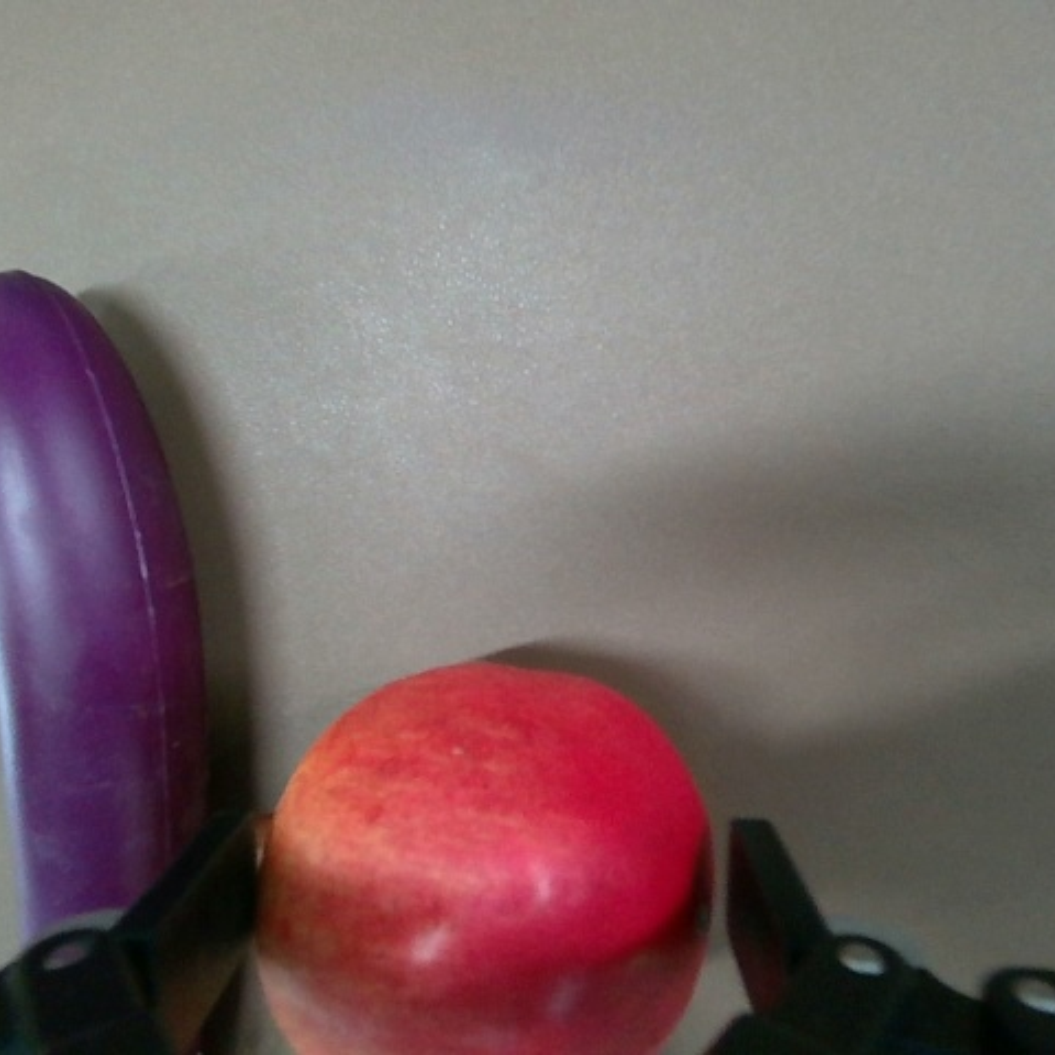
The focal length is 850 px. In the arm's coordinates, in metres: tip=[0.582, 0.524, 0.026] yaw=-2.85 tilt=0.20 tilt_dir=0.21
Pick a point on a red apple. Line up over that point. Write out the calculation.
Red apple: pixel (484, 847)
Spot straight below the gripper: (501, 840)
Offset right in the picture ≈ 0.006 m
Offset up in the picture ≈ 0.016 m
Picture right, in the arm's axes = (cos(yaw), sin(yaw)) = (cos(-2.85), sin(-2.85)) = (-0.958, -0.287)
Picture up, in the arm's axes = (-sin(yaw), cos(yaw)) = (0.287, -0.958)
Move = offset right × picture right + offset up × picture up = 0.006 × (-0.958, -0.287) + 0.016 × (0.287, -0.958) = (-0.001, -0.017) m
Target = tip + move = (0.582, 0.524) + (-0.001, -0.017) = (0.581, 0.507) m
Distance to move = √((-0.001)² + (-0.017)²) = 0.017 m
Lined up before moving (within 0.02 m)? 0.017 < 0.02, so yes
